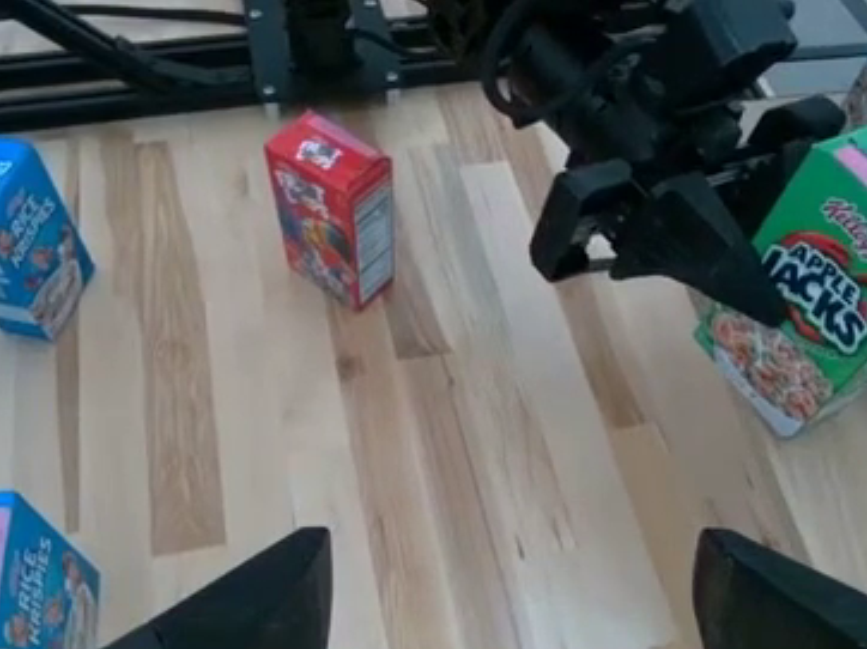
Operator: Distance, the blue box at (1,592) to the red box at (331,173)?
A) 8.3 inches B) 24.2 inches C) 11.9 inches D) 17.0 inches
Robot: C
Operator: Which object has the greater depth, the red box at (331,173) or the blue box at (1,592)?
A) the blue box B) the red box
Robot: B
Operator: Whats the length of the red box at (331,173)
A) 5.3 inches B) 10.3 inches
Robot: A
